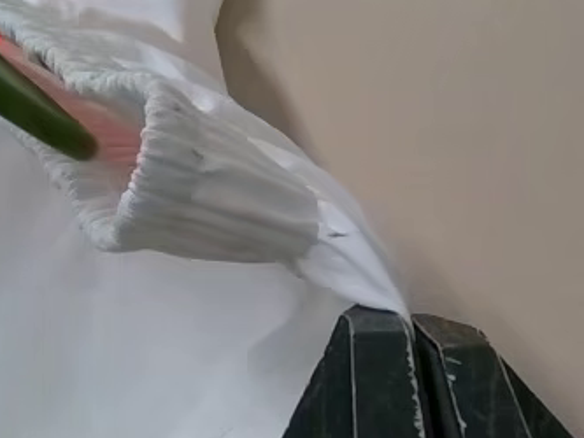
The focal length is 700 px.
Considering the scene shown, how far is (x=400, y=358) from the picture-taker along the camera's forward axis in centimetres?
6.9

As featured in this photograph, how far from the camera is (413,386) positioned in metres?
0.066

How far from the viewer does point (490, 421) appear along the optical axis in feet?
0.202

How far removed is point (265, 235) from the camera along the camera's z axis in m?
0.090

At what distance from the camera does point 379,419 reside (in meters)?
0.062

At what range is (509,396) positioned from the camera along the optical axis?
0.211 ft

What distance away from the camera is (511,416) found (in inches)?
2.45

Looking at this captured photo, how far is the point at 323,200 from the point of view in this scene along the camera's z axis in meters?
0.093

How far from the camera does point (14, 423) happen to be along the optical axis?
7.32 inches
